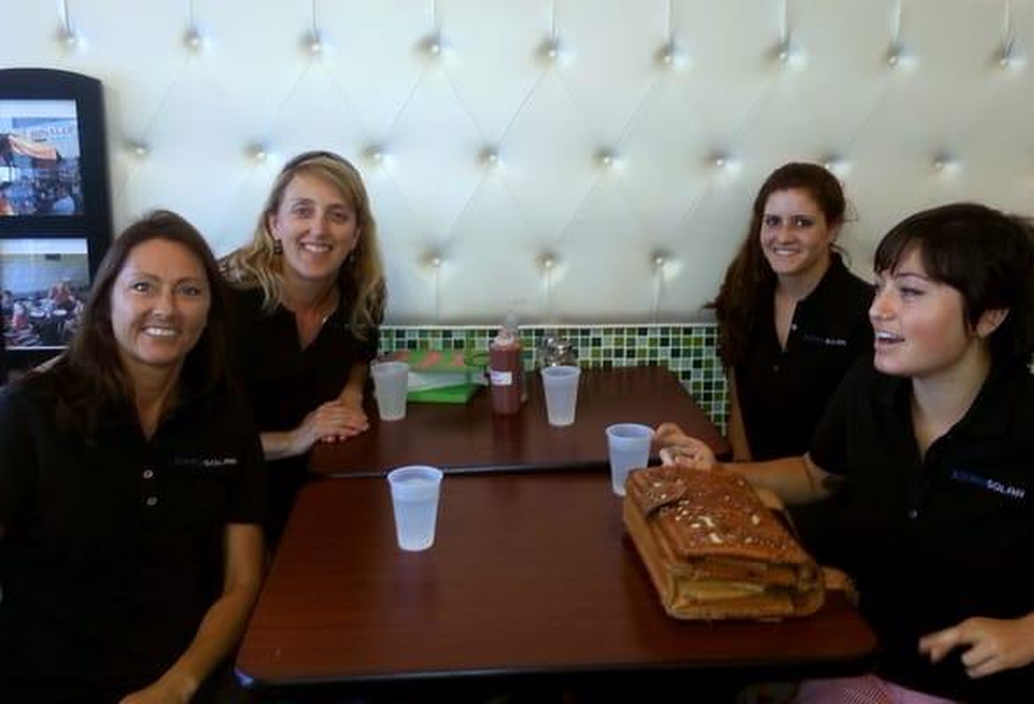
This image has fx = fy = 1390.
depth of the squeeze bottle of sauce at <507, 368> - 2.5 m
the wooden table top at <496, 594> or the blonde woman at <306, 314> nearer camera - the wooden table top
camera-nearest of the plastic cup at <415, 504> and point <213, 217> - the plastic cup at <415, 504>
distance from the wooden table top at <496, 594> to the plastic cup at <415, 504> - 0.2 m
